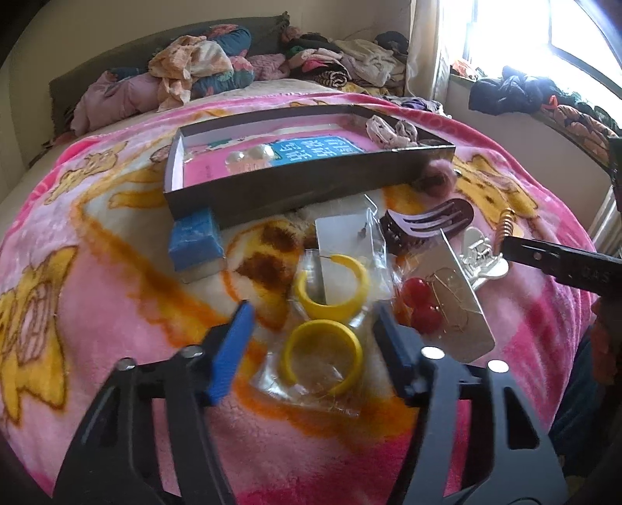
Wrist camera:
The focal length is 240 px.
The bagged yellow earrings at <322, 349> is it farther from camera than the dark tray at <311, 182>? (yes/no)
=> No
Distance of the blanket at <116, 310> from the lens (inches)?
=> 4.3 inches
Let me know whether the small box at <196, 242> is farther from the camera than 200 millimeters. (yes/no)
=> No
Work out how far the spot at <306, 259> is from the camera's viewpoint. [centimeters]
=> 14.2 centimeters
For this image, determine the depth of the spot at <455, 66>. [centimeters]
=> 117.9 centimeters
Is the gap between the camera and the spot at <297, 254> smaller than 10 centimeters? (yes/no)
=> No
